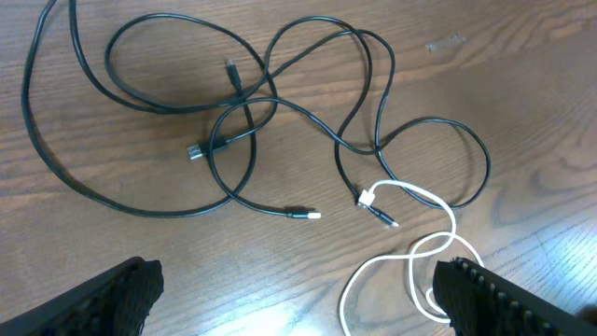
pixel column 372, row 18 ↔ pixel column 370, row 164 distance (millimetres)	214
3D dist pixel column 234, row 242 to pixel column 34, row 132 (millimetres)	210
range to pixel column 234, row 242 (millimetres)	300
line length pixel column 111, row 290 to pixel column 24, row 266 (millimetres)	263
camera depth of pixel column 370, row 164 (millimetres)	364
